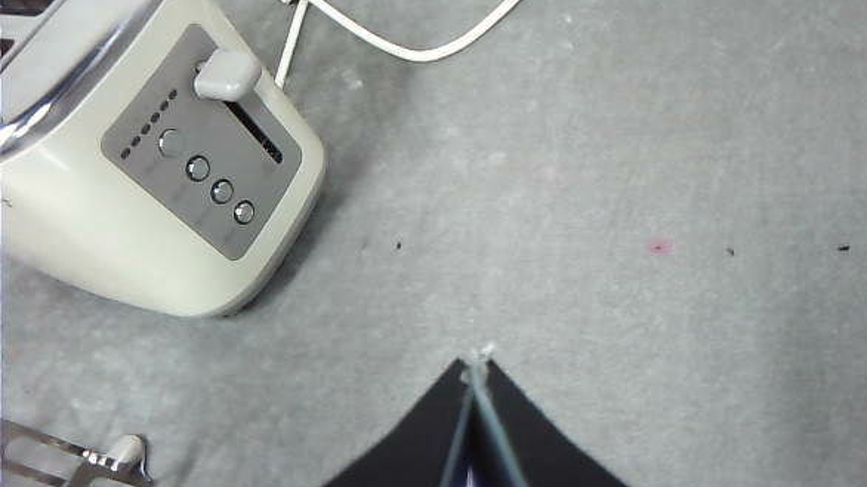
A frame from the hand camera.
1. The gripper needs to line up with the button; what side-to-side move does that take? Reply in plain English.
15 centimetres left, more or less.
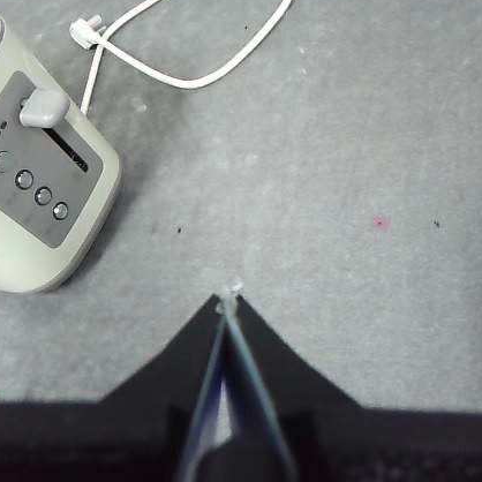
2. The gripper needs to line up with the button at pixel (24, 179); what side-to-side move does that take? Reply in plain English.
14 centimetres left, more or less.
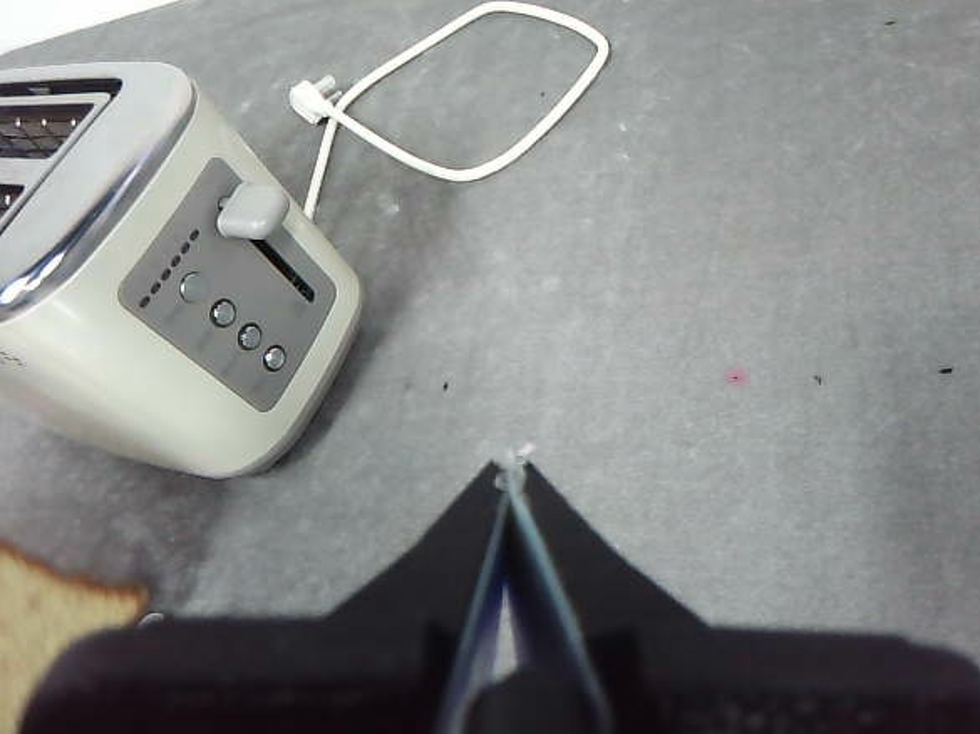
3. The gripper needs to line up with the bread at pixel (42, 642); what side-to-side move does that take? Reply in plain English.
25 centimetres left, more or less.
